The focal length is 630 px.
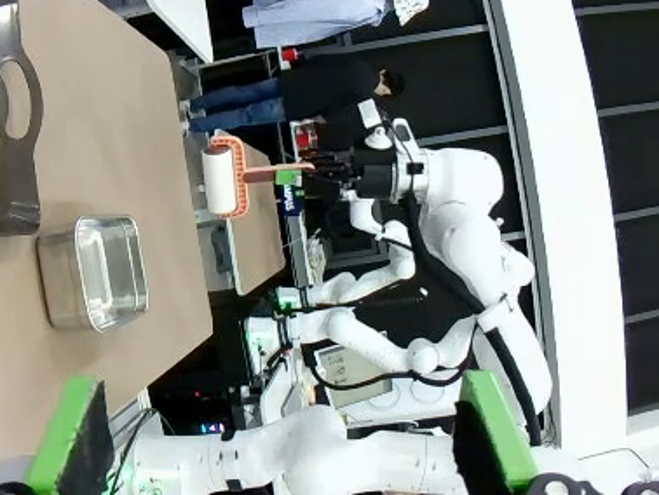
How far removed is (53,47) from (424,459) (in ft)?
2.757

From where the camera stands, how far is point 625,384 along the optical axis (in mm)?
4486

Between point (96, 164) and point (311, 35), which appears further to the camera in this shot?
point (311, 35)

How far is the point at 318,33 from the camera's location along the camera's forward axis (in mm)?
2835

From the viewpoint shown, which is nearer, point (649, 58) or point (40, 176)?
point (40, 176)

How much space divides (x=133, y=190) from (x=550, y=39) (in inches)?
171.18

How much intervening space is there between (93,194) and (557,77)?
4.408 metres

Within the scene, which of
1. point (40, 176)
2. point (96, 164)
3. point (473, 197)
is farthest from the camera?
point (473, 197)

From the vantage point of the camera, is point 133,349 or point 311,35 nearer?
point 133,349

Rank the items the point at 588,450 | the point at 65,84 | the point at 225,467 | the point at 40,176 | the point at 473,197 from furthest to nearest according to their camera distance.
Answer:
the point at 588,450, the point at 225,467, the point at 473,197, the point at 65,84, the point at 40,176

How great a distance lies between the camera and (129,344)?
0.836 m

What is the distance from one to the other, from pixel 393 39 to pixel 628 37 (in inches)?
76.33

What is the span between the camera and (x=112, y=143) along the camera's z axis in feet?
2.901

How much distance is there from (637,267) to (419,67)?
2.323 m

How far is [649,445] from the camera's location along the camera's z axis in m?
4.210

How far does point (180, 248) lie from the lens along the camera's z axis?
45.03 inches

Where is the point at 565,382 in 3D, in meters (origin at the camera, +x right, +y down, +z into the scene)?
(1.801, 1.033, 4.537)

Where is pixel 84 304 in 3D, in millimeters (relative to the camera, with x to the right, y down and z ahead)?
(-246, 59, 605)

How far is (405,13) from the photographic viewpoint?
291.6cm

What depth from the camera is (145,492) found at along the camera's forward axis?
41.40 inches

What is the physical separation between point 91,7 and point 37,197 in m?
0.406

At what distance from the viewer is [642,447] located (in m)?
4.200

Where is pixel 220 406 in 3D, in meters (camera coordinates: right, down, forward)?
(-0.399, 0.599, 2.295)
